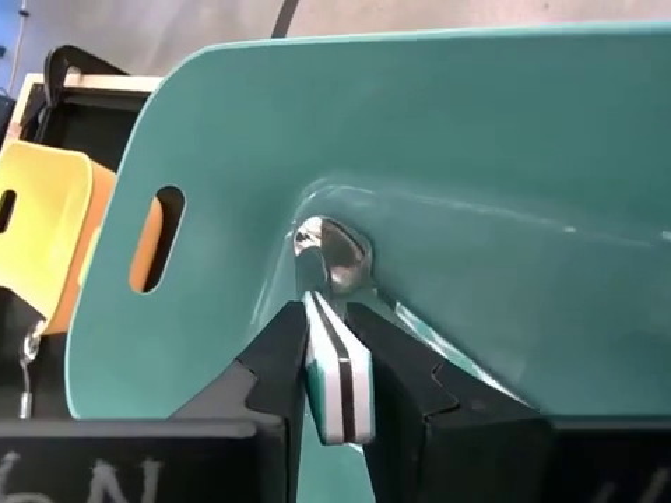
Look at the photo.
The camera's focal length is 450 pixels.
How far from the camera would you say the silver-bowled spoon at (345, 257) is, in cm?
26cm.
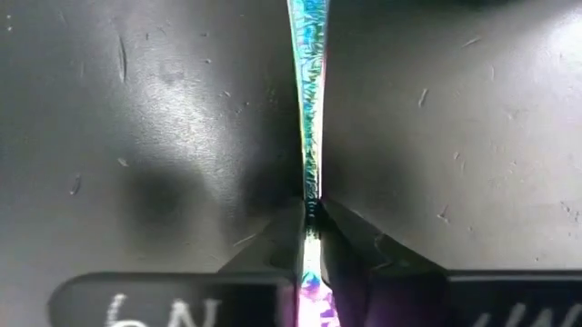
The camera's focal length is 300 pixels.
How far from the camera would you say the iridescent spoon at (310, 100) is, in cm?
9cm.
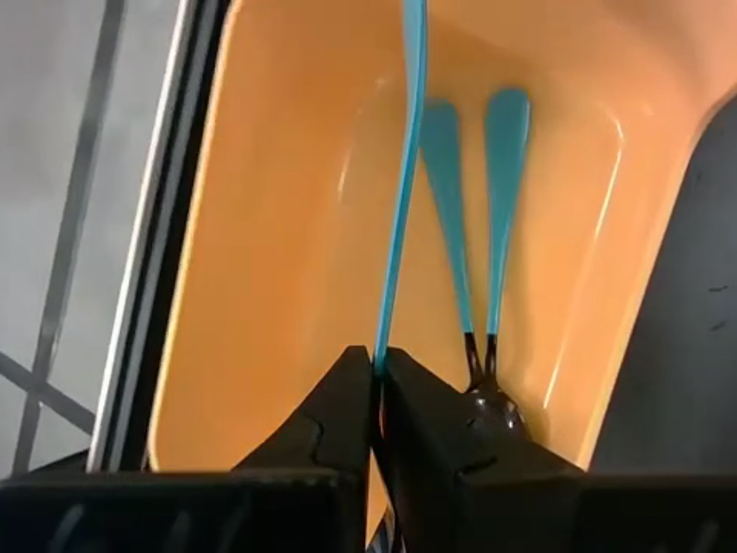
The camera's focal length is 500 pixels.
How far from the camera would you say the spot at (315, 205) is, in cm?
22cm.
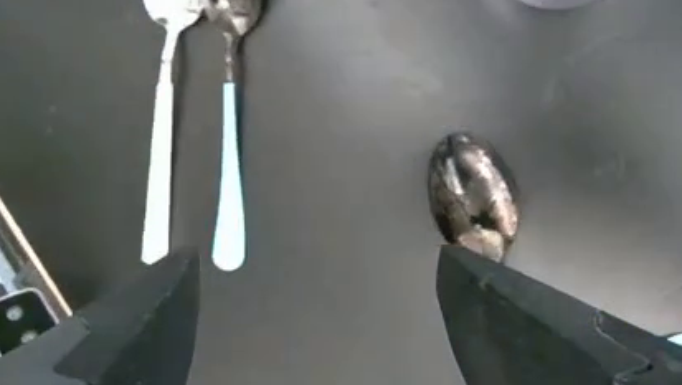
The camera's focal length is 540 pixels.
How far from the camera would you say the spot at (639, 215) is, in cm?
22cm.
